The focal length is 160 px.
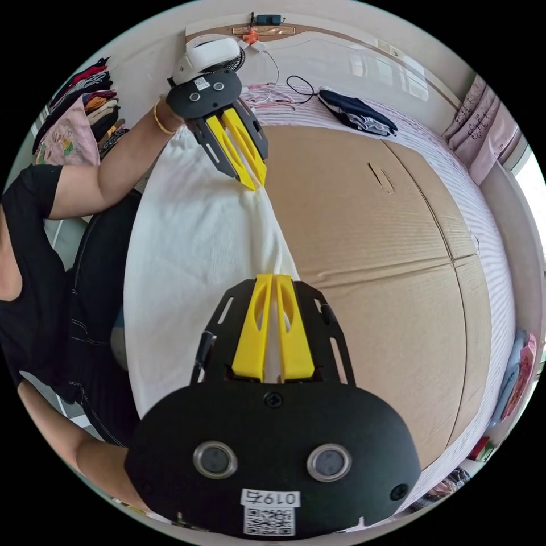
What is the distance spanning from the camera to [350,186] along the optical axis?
1.373 ft

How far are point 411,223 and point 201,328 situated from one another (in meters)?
0.67

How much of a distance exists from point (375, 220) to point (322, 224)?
6.87 inches

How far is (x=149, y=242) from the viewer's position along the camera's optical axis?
1.104ft

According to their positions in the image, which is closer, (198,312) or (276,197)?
(198,312)

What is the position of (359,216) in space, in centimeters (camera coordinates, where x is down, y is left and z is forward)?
(-16.7, -24.4, 38.7)

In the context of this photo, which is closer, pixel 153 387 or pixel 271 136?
pixel 153 387

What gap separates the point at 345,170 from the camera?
1.443 feet

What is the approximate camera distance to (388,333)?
30.1 centimetres

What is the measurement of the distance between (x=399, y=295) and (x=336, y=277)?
0.603ft

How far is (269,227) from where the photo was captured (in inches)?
13.47

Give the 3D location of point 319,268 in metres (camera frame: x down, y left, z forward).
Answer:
(-0.019, -0.107, 0.342)

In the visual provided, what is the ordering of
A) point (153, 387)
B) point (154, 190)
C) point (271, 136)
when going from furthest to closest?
point (271, 136) → point (154, 190) → point (153, 387)

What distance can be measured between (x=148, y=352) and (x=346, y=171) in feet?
2.50

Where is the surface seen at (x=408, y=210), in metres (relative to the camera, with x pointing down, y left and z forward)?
(-0.232, -0.476, 0.408)

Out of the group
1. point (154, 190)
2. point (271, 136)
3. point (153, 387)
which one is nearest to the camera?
point (153, 387)

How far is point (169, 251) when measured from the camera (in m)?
0.33

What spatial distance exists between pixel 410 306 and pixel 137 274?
696 mm

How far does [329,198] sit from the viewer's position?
39.9cm

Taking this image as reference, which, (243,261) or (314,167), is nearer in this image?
(243,261)

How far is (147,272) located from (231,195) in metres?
0.28

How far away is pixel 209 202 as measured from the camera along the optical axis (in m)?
0.36

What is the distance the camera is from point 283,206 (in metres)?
0.38
